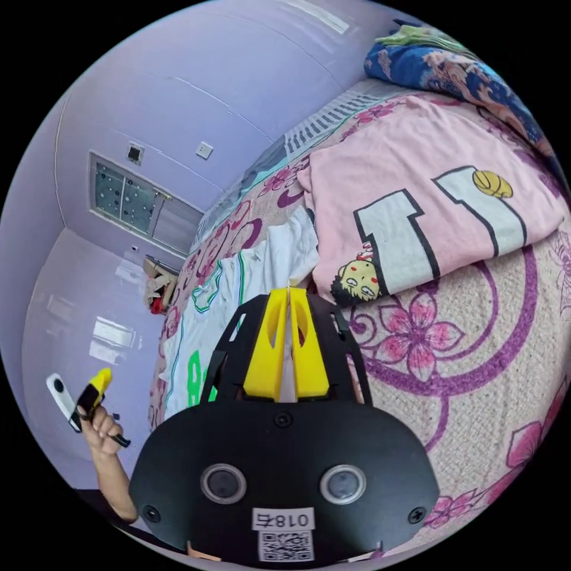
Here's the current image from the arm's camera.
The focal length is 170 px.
1. Camera-to-point column 405, row 296 range? (Unit: meters) Leave out the unit.
0.094
2. Camera-to-point column 356, row 313 range? (Unit: meters) Leave out the unit.
0.115
3. Camera-to-point column 358, row 210 range? (Unit: meters) Leave out the unit.
0.128
4. Camera-to-point column 316, row 196 range? (Unit: meters) Leave out the unit.
0.174
